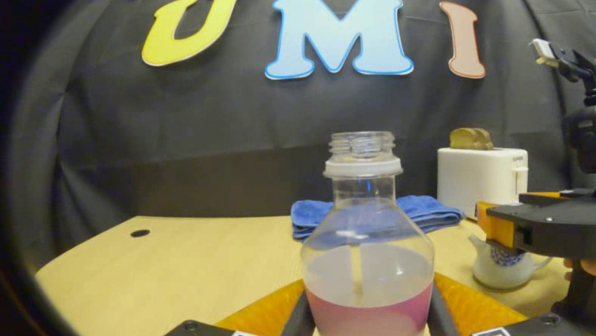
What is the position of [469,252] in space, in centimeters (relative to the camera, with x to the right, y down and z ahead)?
(26.2, 15.7, 29.0)

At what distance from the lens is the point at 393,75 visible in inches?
21.48

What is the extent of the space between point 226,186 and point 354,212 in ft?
1.879

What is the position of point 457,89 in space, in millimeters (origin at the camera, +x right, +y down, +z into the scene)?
(429, -261, 536)

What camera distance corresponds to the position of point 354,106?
56.6 cm

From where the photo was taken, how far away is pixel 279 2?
55.1 cm

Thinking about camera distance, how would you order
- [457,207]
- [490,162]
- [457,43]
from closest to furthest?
1. [490,162]
2. [457,207]
3. [457,43]

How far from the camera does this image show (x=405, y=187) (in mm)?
584

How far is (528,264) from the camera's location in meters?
0.166

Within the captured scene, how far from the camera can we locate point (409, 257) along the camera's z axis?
8.5 cm

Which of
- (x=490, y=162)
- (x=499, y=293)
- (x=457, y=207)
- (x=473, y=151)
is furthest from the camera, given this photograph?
(x=457, y=207)

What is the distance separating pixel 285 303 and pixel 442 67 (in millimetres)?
707

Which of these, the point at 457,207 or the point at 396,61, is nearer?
the point at 457,207

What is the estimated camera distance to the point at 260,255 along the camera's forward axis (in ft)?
1.317

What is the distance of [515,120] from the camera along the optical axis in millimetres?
520

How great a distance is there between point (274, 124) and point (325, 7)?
1.334 feet

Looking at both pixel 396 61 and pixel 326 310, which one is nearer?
pixel 326 310

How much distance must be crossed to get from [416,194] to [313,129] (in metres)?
0.336

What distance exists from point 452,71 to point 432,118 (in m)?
0.183

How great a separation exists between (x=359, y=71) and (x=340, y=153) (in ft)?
1.775

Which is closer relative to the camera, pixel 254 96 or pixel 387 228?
pixel 387 228

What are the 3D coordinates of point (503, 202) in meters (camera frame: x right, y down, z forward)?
(0.389, 0.078, 0.337)

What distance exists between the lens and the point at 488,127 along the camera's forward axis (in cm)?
54.0
